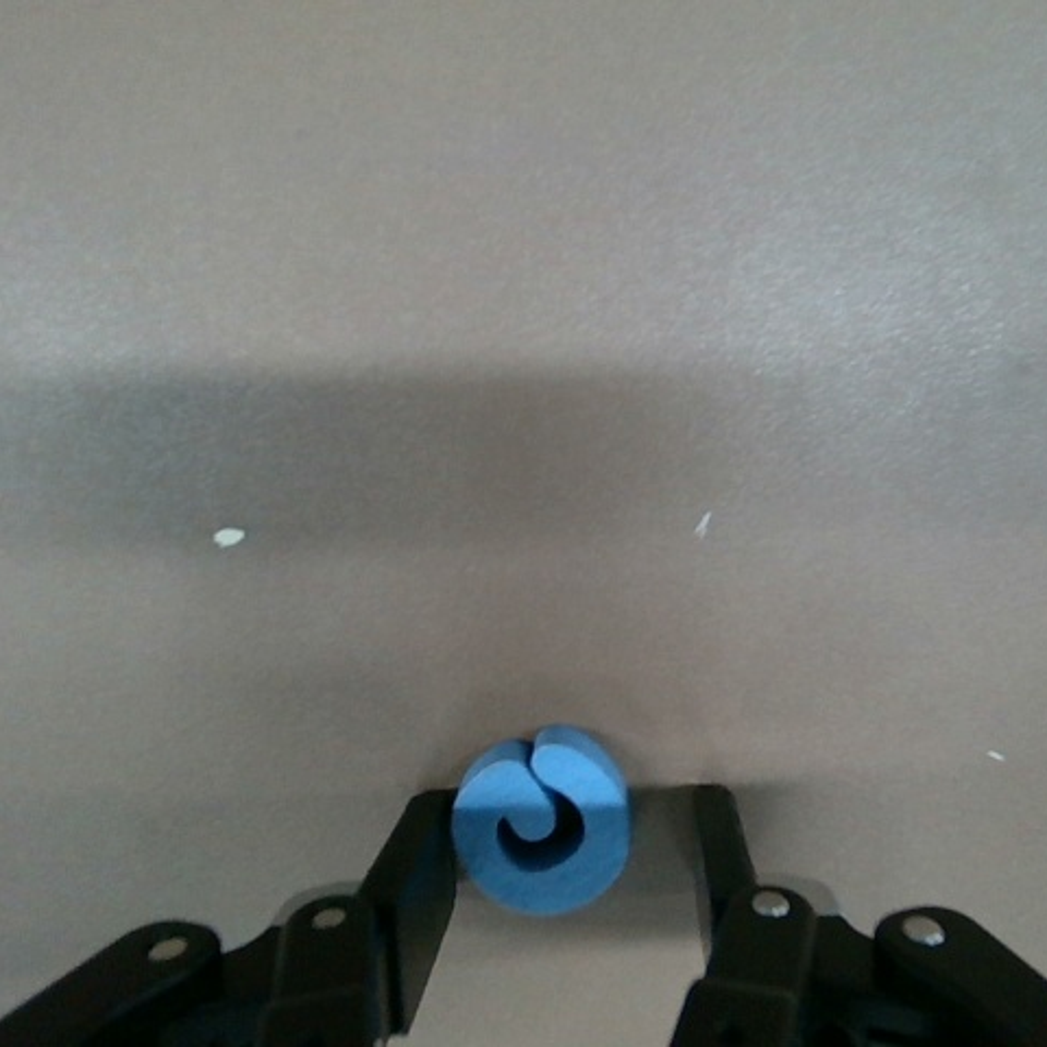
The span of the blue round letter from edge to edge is 3 centimeters.
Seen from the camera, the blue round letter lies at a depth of 14 centimeters.
